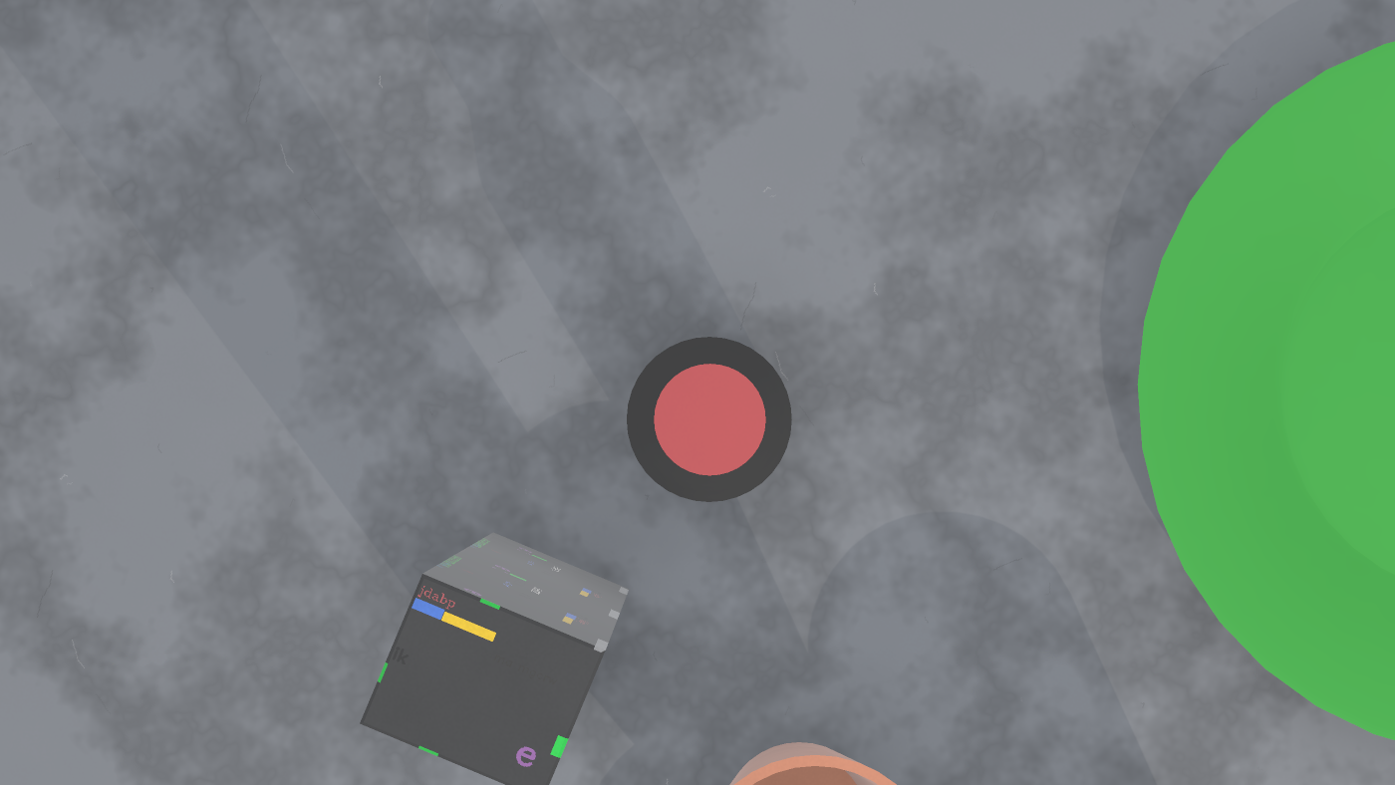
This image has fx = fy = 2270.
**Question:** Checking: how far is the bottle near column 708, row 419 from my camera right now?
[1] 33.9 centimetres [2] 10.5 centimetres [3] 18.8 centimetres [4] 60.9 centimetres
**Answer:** 4

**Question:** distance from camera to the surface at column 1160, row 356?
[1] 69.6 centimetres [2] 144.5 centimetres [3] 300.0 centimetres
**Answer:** 1

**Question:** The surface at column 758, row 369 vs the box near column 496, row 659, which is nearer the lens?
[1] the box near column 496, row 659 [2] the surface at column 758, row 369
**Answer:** 1

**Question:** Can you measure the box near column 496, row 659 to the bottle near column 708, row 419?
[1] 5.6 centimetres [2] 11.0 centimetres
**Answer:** 2

